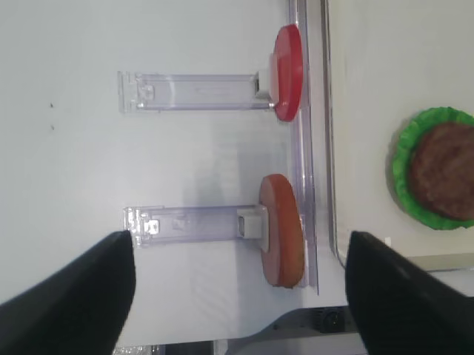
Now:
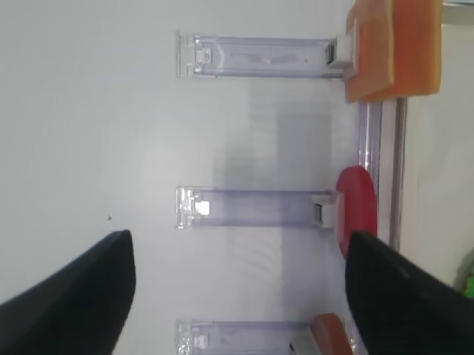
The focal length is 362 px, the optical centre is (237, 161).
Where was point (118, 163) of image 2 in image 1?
[57, 51]
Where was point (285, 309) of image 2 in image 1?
[232, 192]
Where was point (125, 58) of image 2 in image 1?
out of view
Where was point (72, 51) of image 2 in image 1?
out of view
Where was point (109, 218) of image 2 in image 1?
[50, 107]
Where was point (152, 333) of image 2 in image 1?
[98, 224]
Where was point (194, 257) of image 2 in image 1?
[139, 144]
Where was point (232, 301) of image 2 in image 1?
[180, 187]
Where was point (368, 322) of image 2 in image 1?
on the gripper
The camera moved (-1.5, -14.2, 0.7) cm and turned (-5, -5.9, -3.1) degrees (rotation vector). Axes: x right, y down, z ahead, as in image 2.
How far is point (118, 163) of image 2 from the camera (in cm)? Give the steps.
Match in image 1: (57, 51)
Lens distortion: small
Without the rotation = (57, 51) rotated by (5, 5.9, 3.1) degrees = (103, 13)
Shift in y = 13 - 163 = -150 px
Pixels from centre = 13 - 161 = -148 px
Depth = (focal length × move down - pixels from centre × move ahead) / shift = (362 × (-14.2) - (-148) × 0.7) / (-150) = (-5140.4 - (-103.6)) / (-150) = -5036.8 / (-150) = 33.6 cm
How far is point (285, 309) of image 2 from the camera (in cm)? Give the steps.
Match in image 1: (232, 192)
Lens distortion: small
Without the rotation = (232, 192) rotated by (5, 5.9, 3.1) degrees = (269, 161)
Shift in y = 161 - 309 = -148 px
Pixels from centre = 161 - 161 = 0 px
Depth = (focal length × move down - pixels from centre × move ahead) / shift = (362 × (-14.2) - 0 × 0.7) / (-148) = (-5140.4 - 0) / (-148) = -5140.4 / (-148) = 34.7 cm
